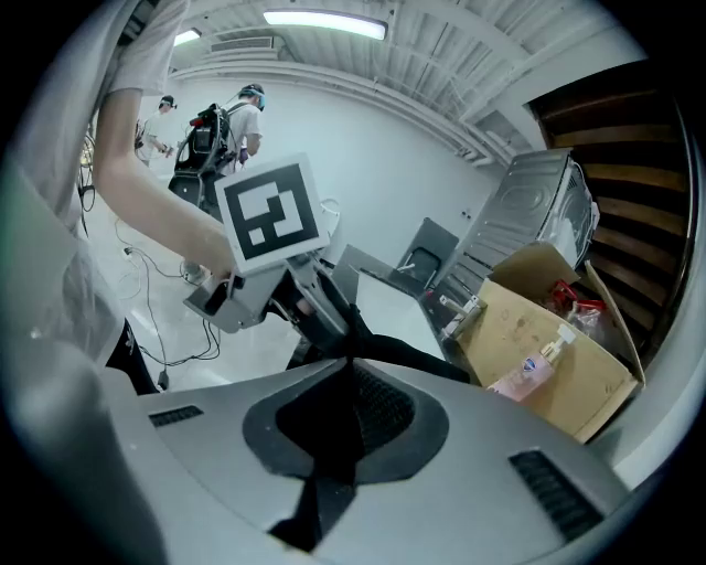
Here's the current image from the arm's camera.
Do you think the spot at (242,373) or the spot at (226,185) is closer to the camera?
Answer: the spot at (226,185)
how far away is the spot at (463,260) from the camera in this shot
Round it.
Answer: approximately 101 cm
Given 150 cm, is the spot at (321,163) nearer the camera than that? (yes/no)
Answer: no
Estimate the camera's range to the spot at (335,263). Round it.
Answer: approximately 262 cm
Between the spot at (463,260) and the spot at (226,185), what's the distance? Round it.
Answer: approximately 125 cm
